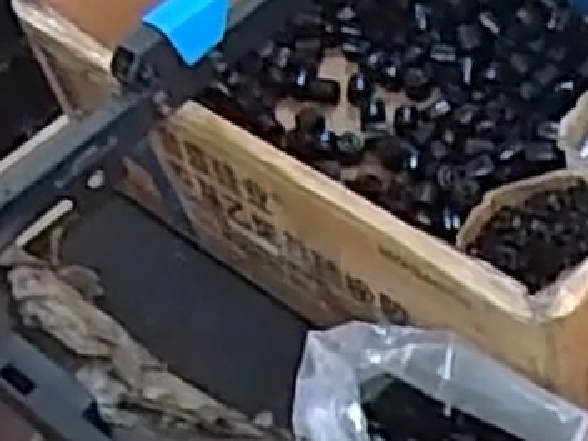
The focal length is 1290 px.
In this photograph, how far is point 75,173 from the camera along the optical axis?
797 mm

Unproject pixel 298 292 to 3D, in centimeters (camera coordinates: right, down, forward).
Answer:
(0.4, 5.0, 91.5)

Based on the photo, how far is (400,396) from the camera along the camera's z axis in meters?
0.76

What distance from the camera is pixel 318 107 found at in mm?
1073

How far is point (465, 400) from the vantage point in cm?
72.9

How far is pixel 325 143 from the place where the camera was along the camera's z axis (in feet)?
3.42

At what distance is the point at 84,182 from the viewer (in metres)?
0.80

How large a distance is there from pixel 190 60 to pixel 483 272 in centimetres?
24.4

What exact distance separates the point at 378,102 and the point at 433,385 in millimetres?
377

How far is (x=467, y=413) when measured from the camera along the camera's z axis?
2.401ft

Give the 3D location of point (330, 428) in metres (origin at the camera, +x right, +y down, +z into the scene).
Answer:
(0.020, 0.110, 0.689)

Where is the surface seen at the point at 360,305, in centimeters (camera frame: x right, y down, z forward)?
(4.3, 5.5, 83.7)

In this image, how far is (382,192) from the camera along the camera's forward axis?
982 millimetres

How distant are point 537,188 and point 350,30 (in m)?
0.32

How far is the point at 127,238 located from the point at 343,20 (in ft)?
0.91

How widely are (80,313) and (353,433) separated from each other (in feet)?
0.57

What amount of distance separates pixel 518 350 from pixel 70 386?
9.39 inches

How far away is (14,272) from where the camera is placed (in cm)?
77.4
